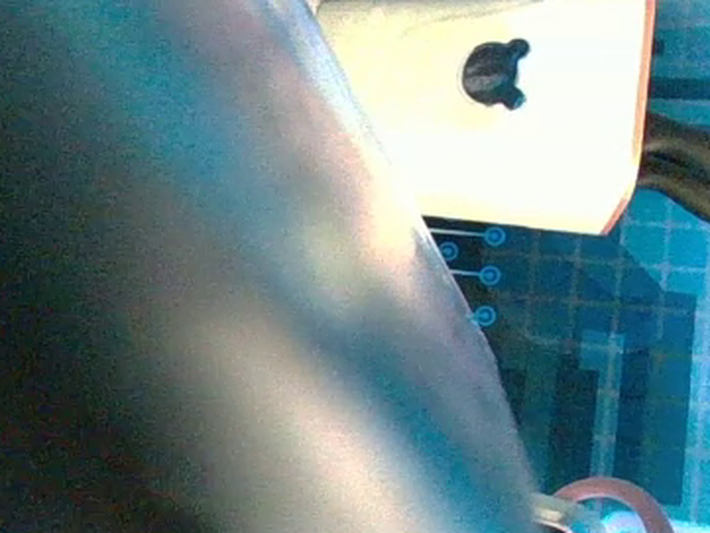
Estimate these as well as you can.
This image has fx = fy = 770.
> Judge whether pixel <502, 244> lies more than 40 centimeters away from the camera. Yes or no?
Yes.
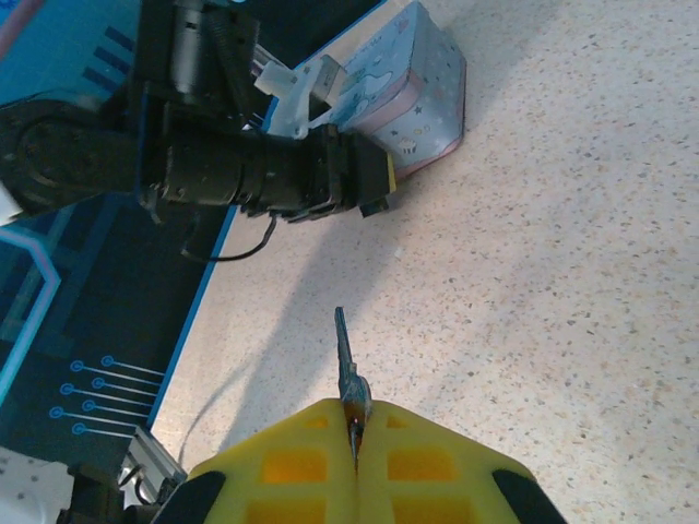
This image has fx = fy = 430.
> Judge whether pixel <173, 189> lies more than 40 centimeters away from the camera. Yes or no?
No.
